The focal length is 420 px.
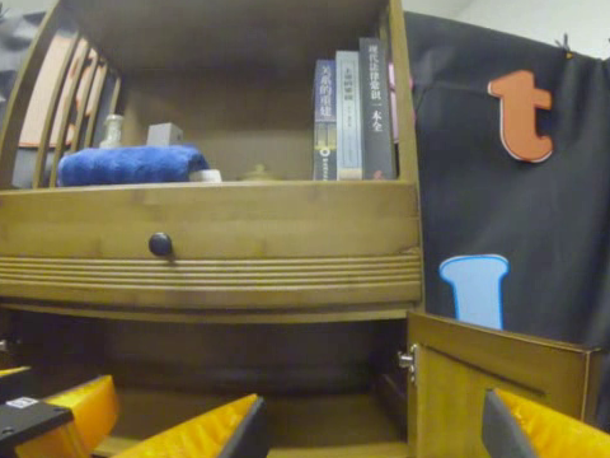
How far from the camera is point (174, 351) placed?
0.703 m

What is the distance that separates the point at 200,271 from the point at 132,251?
0.254 feet

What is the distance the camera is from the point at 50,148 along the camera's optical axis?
0.578 m

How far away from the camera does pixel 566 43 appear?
986 mm

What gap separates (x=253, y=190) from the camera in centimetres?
41.8

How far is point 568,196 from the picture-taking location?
2.722 feet

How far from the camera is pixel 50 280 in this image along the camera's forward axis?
0.388 metres

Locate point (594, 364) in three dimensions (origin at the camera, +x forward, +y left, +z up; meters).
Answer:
(0.157, -0.142, -0.079)

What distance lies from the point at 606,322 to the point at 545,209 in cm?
35.5

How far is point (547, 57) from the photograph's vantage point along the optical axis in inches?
37.75

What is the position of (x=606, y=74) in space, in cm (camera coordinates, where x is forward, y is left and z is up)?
(89.4, -87.6, 53.7)

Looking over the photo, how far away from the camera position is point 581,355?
164 millimetres

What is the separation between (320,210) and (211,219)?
0.112 m

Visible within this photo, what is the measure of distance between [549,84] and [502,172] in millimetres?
387

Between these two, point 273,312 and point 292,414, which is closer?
point 273,312

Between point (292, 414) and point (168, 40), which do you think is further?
point (168, 40)

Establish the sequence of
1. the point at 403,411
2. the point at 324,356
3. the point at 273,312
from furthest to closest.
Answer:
the point at 324,356 → the point at 403,411 → the point at 273,312

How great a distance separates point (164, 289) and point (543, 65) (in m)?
1.157

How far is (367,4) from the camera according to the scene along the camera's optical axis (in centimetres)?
63.3

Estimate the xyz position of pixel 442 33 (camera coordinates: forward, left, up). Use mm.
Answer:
(967, -360, 617)

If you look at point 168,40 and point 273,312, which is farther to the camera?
point 168,40

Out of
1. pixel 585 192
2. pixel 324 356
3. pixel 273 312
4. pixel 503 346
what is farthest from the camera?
pixel 585 192

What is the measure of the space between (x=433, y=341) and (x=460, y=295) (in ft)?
1.436
